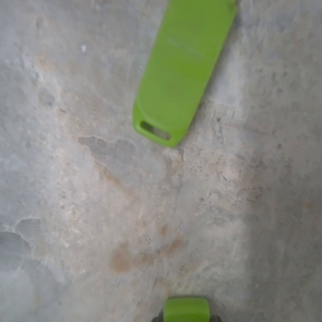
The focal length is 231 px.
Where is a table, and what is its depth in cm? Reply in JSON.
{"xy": [8, 190], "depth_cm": 8.3}
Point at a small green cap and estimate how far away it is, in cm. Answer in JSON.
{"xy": [186, 313], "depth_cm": 8.7}
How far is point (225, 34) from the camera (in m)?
0.069
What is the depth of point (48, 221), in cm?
8.6
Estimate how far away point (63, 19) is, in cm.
7.2
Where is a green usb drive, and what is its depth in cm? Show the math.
Pixel: (185, 58)
Edges: (153, 45), (214, 67)
Span in pixels = √((214 - 153)² + (67 - 45)²) = 65 px
Physical span ≈ 1.9 cm
Distance = focal length × physical span / span in pixels = 231 × 1.9 / 65 = 6.8 cm
